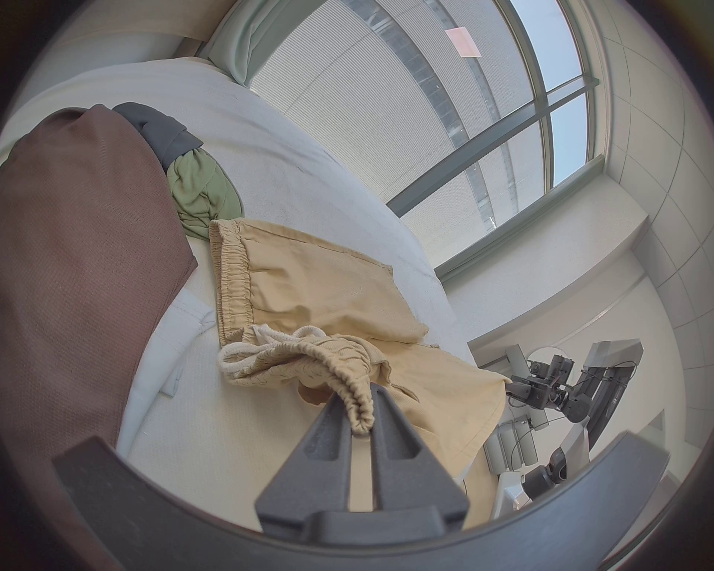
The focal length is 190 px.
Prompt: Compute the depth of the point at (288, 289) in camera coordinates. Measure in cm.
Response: 20.2 cm

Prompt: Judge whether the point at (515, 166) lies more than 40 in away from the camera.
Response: yes

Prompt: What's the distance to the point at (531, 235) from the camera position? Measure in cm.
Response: 153.5 cm

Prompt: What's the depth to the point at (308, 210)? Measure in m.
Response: 0.403 m

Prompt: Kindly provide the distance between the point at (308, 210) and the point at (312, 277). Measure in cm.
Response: 21.8 cm

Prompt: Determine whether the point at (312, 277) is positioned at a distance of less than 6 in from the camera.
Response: no

